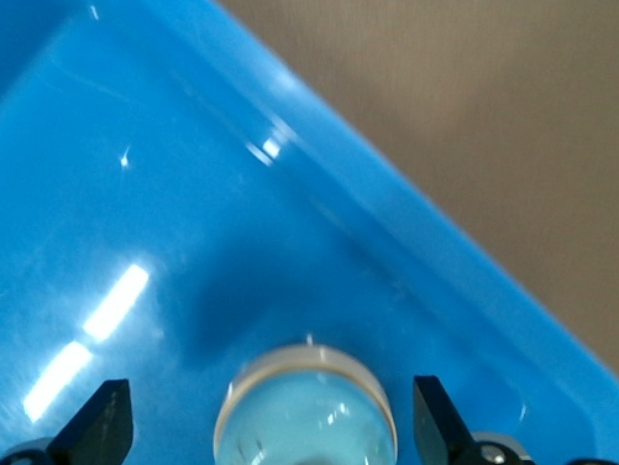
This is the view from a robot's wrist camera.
From this vantage point, how far off is the blue bell at (x=307, y=426)? I need it in inches. Answer: About 5.8 inches
From this vantage point, how far off is the surface at (x=349, y=20)? I need it in inches. Answer: About 6.4 inches
Is the distance from the camera to the surface at (x=1, y=291) greater than the distance to the surface at (x=314, y=136)? Answer: Yes
Tell me how far into the scene the surface at (x=282, y=189) sits, measured from the camera. I need it in inches. Answer: About 6.6 inches
Give me the range from the camera to the surface at (x=449, y=158). I need it in inches. Answer: About 6.7 inches
If I'm looking through this camera, how far away is the surface at (x=51, y=393)? I need it in inches. Answer: About 7.1 inches
